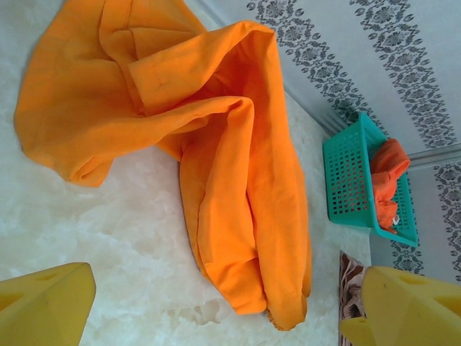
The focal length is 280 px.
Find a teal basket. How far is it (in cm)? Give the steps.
Pixel: (349, 151)
Opposite edges: (355, 123), (374, 233)
Span in pixels = √((374 − 355)² + (233 − 123)²) = 112 px
True span ≈ 23.0 cm
Distance from the camera = focal length × true span ÷ span in pixels = 280 × 23.0 ÷ 112 = 57.5 cm
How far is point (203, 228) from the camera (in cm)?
29.1
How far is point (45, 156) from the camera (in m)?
0.23
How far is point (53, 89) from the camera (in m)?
0.25
